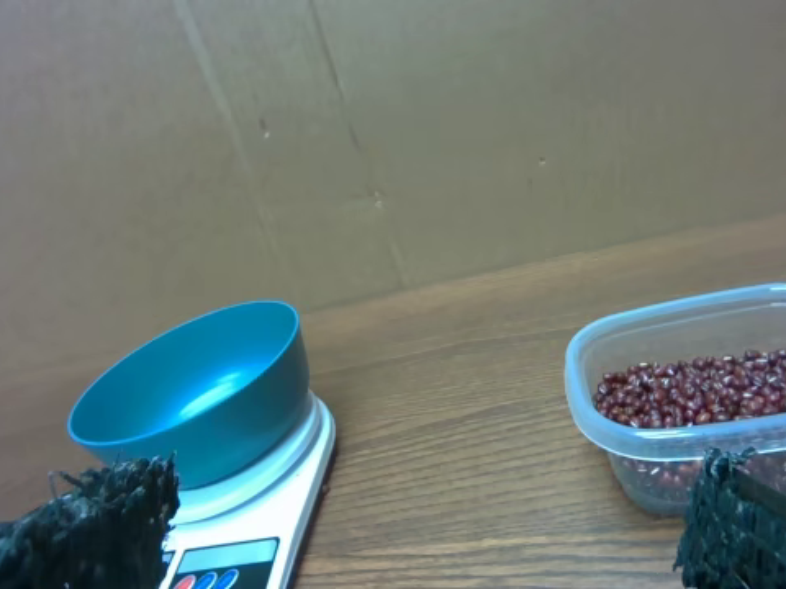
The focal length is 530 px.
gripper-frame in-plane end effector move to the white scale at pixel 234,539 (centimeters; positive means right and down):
[-12.6, 20.4]
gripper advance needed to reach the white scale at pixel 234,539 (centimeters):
16.2
